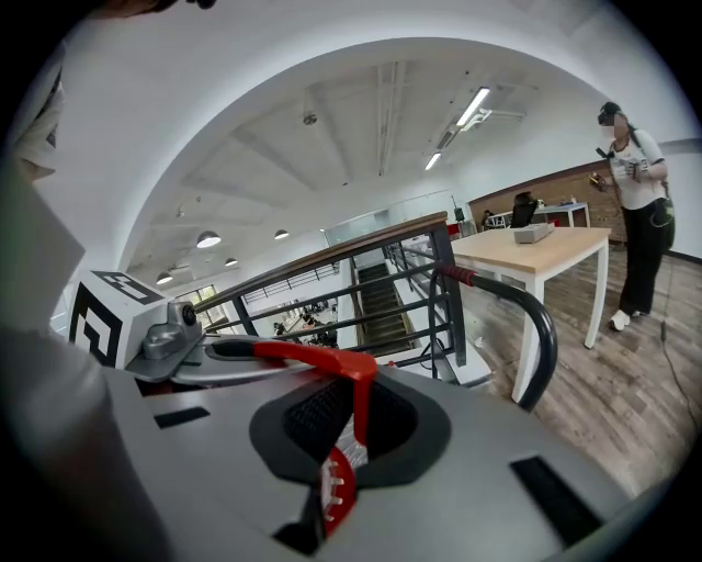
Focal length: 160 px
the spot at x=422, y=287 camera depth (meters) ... 1.53
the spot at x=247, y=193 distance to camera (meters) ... 4.29
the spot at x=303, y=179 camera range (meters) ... 4.83
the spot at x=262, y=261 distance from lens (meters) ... 7.52
